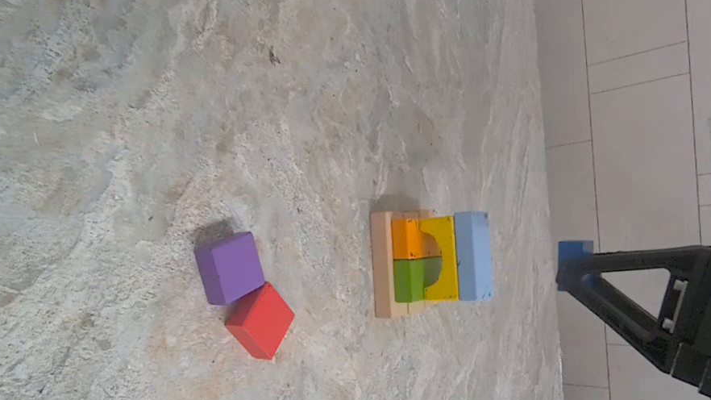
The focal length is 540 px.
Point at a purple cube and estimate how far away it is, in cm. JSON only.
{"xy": [226, 262], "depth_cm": 28.5}
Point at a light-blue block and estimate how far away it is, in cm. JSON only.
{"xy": [473, 235], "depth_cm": 39.2}
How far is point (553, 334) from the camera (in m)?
0.75
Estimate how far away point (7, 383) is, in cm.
21.6
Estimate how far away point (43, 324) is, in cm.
22.7
